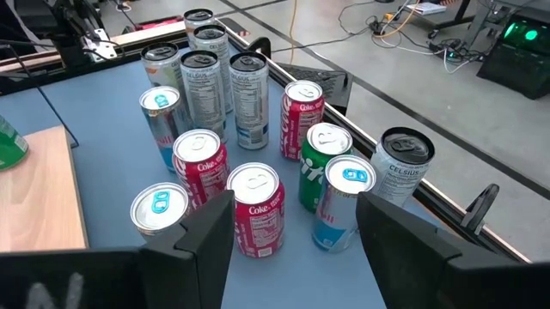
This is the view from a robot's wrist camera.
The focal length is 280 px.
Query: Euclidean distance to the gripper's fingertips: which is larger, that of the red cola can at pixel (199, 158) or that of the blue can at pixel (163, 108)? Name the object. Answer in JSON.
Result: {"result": "blue can"}
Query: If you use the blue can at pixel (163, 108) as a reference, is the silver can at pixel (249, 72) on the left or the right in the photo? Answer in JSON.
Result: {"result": "right"}
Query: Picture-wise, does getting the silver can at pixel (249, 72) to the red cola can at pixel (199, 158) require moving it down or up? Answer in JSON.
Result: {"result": "down"}
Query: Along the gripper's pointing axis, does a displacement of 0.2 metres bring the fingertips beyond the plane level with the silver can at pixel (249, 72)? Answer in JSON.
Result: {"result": false}
